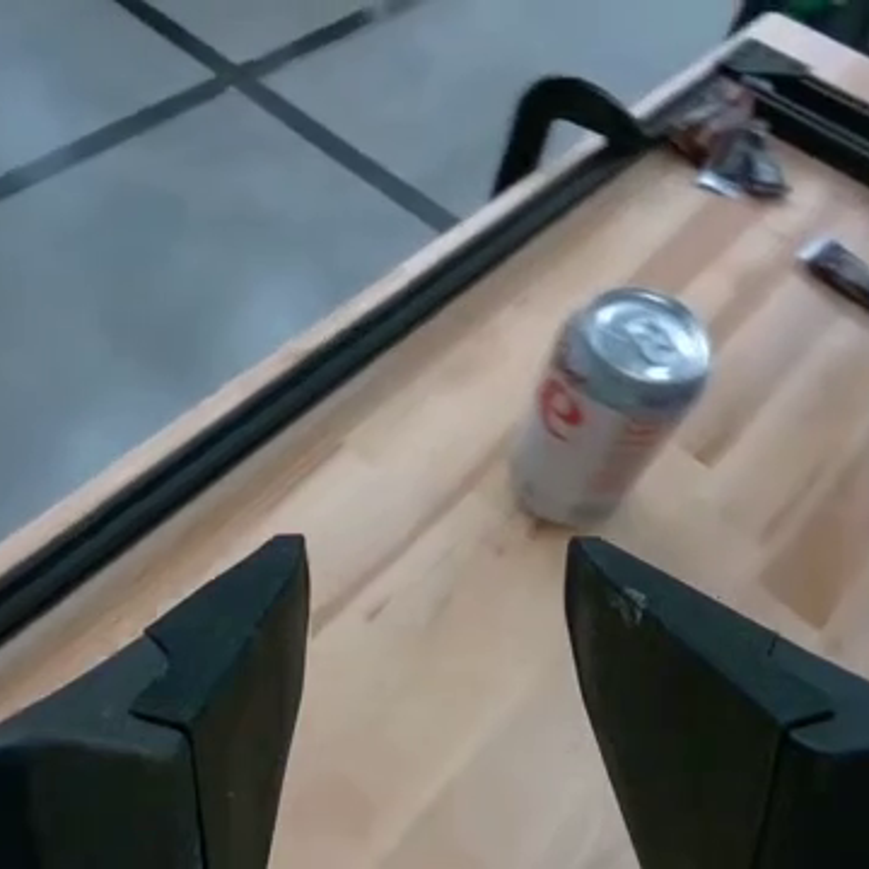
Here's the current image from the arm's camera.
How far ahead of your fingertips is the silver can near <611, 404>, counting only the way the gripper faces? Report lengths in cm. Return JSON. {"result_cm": 21.8}
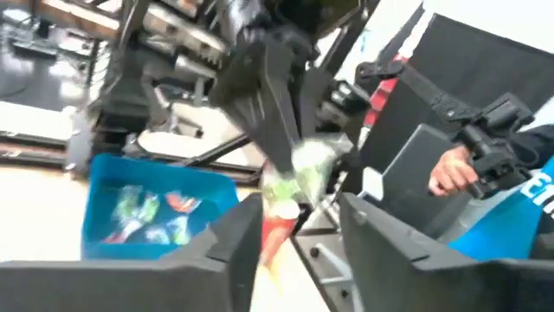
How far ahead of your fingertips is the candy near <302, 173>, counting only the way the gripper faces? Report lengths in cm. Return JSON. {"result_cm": 3.9}
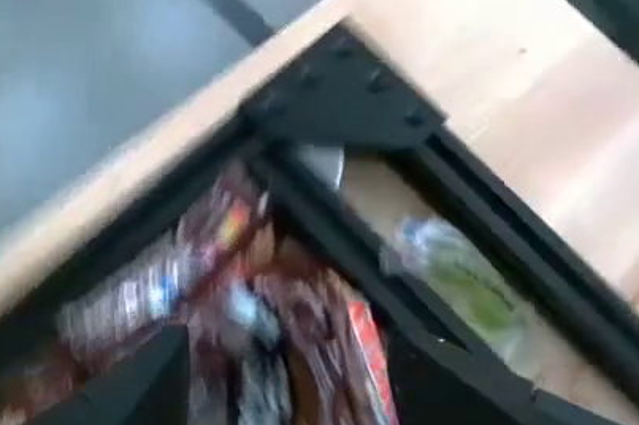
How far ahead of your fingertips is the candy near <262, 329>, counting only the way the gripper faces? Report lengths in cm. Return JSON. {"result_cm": 6.5}
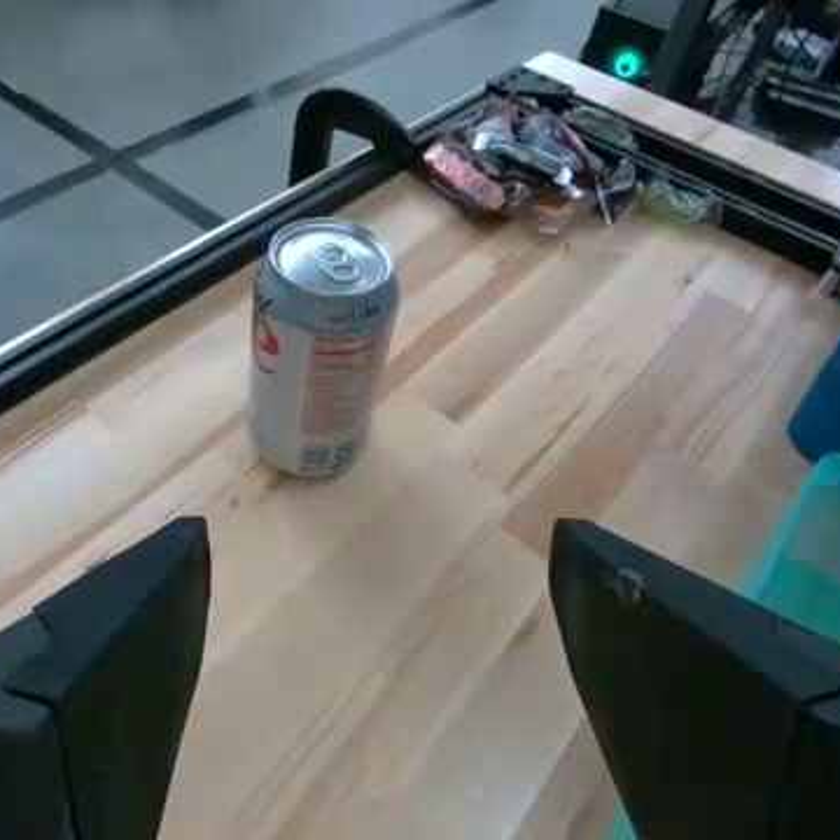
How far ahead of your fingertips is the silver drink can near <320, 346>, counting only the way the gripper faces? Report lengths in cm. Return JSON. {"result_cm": 22.2}
